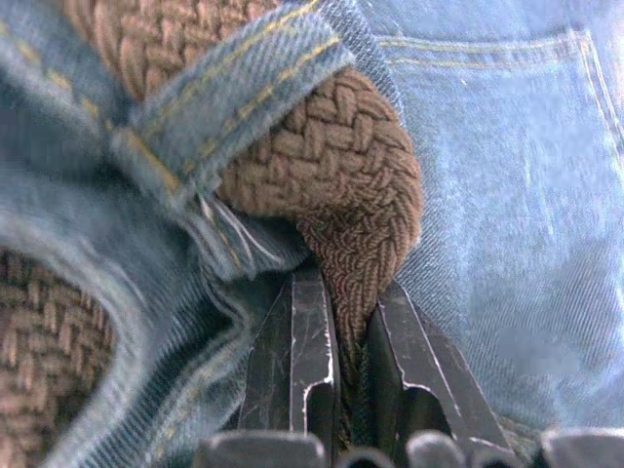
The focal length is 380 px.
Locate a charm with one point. I can't see the charm here.
Report the point-to-point distance between point <278, 318> and point <496, 61>. (in inches) Tell me briefly. roughly 5.0 inches
What's the camera's distance to the belt located at <331, 175> in inches? Tell me briefly. Somewhere near 2.7 inches.
